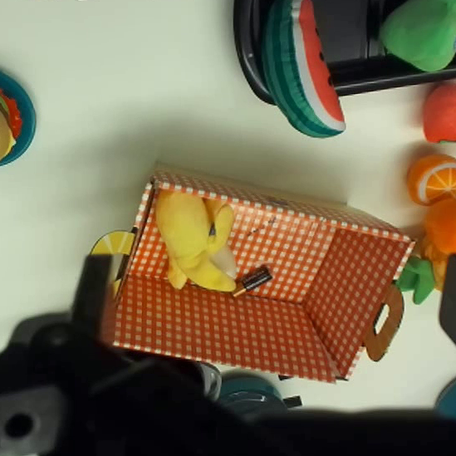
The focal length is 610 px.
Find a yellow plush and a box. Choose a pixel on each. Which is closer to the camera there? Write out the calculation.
Yellow plush: pixel (193, 218), depth ~ 58.7 cm
Box: pixel (289, 330), depth ~ 67.8 cm
Compare the depths: 58.7 < 67.8
Closer: yellow plush
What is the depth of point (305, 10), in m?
0.518
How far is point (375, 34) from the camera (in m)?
0.578
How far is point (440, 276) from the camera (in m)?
0.635
